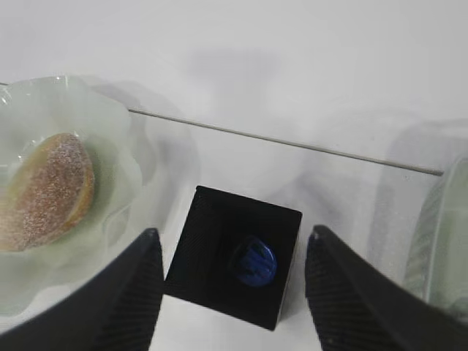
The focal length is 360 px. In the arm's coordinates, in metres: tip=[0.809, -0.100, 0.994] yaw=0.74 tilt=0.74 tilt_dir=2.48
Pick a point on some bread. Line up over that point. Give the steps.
Bread: at (45, 189)
Spot straight below the gripper: (263, 256)
Offset right in the picture ≈ -0.181 m
Offset up in the picture ≈ 0.058 m
Picture right, in the arm's axes = (cos(yaw), sin(yaw)) = (cos(0.74), sin(0.74)) = (0.738, 0.674)
Picture up, in the arm's axes = (-sin(yaw), cos(yaw)) = (-0.674, 0.738)
Move = offset right × picture right + offset up × picture up = -0.181 × (0.738, 0.674) + 0.058 × (-0.674, 0.738) = (-0.173, -0.079) m
Target = tip + move = (0.809, -0.100) + (-0.173, -0.079) = (0.636, -0.179) m
Distance to move = √((-0.173)² + (-0.079)²) = 0.190 m
Lined up before the move (within 0.02 m)? 0.190 ≥ 0.02, so no
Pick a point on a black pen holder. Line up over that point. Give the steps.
Black pen holder: at (235, 255)
Spot straight below the gripper: (263, 256)
Offset right in the picture ≈ -0.024 m
Offset up in the picture ≈ 0.002 m
Picture right, in the arm's axes = (cos(yaw), sin(yaw)) = (cos(0.74), sin(0.74)) = (0.738, 0.674)
Picture up, in the arm's axes = (-sin(yaw), cos(yaw)) = (-0.674, 0.738)
Move = offset right × picture right + offset up × picture up = -0.024 × (0.738, 0.674) + 0.002 × (-0.674, 0.738) = (-0.019, -0.015) m
Target = tip + move = (0.809, -0.100) + (-0.019, -0.015) = (0.790, -0.115) m
Distance to move = √((-0.019)² + (-0.015)²) = 0.024 m
Lined up before the move (within 0.02 m)? 0.024 ≥ 0.02, so no
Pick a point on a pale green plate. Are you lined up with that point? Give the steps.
Pale green plate: at (125, 157)
Spot straight below the gripper: (263, 256)
Offset right in the picture ≈ -0.122 m
Offset up in the picture ≈ 0.089 m
Picture right, in the arm's axes = (cos(yaw), sin(yaw)) = (cos(0.74), sin(0.74)) = (0.738, 0.674)
Picture up, in the arm's axes = (-sin(yaw), cos(yaw)) = (-0.674, 0.738)
Move = offset right × picture right + offset up × picture up = -0.122 × (0.738, 0.674) + 0.089 × (-0.674, 0.738) = (-0.150, -0.017) m
Target = tip + move = (0.809, -0.100) + (-0.150, -0.017) = (0.659, -0.117) m
Distance to move = √((-0.150)² + (-0.017)²) = 0.151 m
Lined up (within 0.02 m)? 0.151 ≥ 0.02, so no
